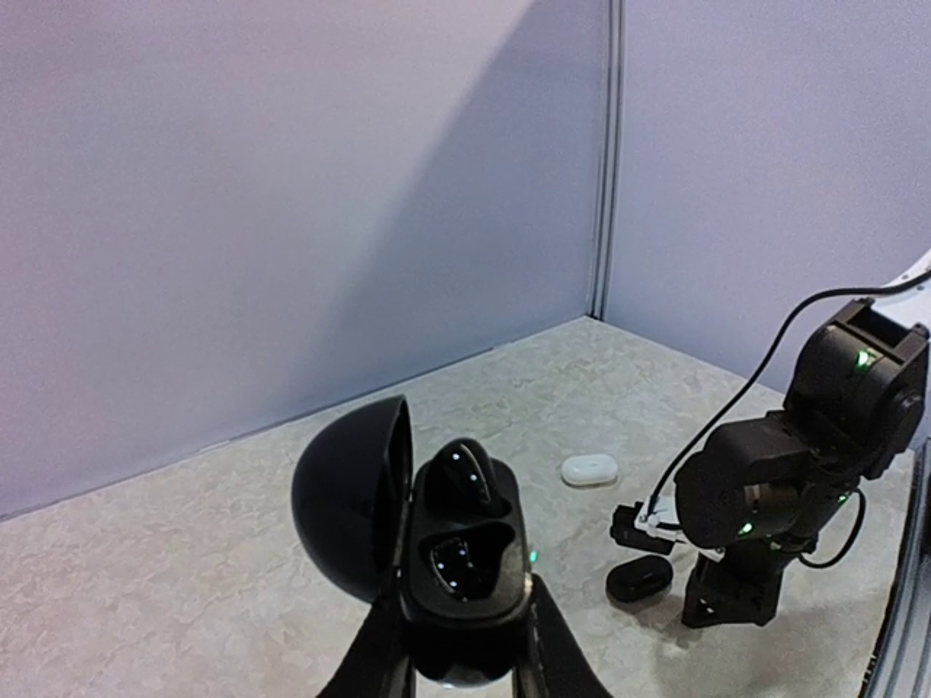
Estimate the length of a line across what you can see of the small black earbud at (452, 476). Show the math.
Real size ≈ 1.2 cm
Edges: (426, 475), (494, 479)
Size in the image = √((494 − 426)² + (479 − 475)²) = 68 px
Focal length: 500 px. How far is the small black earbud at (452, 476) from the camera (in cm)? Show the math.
Distance = focal length × real size / size in the image = 500 × 1.2 / 68 = 8.8 cm
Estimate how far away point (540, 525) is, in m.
0.481
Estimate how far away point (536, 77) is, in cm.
75.4
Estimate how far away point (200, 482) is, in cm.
51.9
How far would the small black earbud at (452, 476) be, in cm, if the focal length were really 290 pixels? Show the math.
Distance = focal length × real size / size in the image = 290 × 1.2 / 68 = 5.1 cm
